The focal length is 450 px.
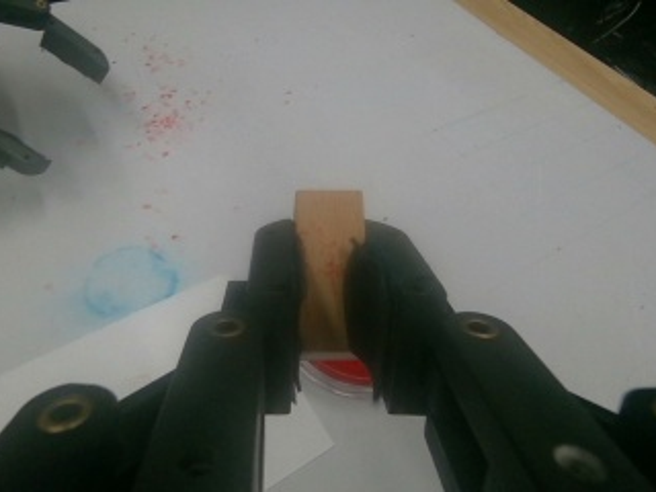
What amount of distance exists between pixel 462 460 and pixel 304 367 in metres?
0.16

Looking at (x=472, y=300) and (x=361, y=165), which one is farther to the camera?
(x=361, y=165)

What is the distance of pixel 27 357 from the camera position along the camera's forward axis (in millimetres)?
201

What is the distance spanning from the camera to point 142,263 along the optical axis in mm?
239

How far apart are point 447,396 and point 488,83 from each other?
14.69 inches

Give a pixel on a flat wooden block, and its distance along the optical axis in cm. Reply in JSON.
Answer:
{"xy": [329, 255], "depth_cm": 10.0}

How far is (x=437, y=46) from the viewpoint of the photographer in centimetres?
40.8

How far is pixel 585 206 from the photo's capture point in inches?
12.48

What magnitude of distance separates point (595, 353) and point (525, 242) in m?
0.07

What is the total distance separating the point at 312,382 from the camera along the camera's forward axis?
21.7 centimetres

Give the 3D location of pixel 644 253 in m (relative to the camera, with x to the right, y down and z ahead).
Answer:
(0.201, 0.005, 0.301)

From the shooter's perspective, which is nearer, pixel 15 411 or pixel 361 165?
pixel 15 411

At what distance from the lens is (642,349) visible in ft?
0.85

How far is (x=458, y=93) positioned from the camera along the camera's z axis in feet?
1.22

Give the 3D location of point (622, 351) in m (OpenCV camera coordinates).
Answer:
(0.160, 0.058, 0.256)

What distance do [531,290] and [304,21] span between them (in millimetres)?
300

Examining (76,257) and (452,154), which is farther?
(452,154)

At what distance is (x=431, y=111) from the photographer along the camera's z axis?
35.3cm
